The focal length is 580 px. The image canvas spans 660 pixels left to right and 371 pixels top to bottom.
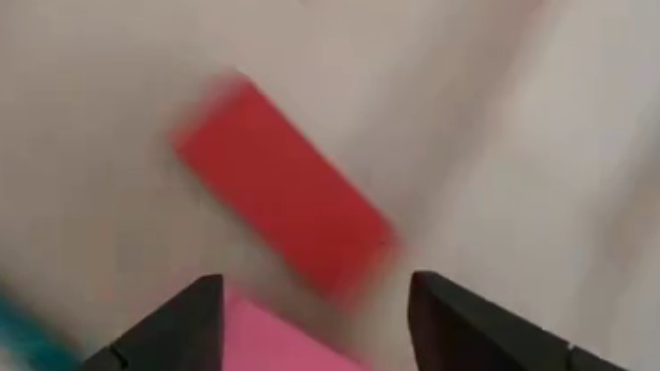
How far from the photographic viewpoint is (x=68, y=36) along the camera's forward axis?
106 millimetres

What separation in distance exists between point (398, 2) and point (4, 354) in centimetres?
10.6

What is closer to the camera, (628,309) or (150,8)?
(150,8)

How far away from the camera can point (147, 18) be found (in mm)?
110

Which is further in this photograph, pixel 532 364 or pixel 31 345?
pixel 31 345

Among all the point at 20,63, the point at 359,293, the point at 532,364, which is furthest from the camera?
the point at 359,293

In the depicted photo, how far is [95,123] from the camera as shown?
0.107 m

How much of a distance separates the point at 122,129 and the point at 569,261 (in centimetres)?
10.2

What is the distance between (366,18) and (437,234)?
48 mm

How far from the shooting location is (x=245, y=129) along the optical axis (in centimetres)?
11.5

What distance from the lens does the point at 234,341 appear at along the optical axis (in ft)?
0.367

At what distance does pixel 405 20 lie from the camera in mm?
125

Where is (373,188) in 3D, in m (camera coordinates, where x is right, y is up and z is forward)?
(0.009, -0.001, 0.124)

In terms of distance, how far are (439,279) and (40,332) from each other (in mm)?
76

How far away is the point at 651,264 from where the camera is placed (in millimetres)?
143

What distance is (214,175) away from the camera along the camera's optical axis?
0.113 metres

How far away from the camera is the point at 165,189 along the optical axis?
0.112m

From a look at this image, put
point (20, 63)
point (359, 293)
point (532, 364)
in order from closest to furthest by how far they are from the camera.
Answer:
point (532, 364), point (20, 63), point (359, 293)

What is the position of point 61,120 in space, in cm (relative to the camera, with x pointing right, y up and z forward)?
(-5.1, 1.3, 10.6)

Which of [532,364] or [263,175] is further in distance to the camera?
[263,175]

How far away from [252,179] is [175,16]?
0.115 feet

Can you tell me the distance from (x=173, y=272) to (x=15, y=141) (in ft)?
0.129

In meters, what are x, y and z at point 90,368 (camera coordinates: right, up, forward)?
(-0.028, -0.022, 0.065)
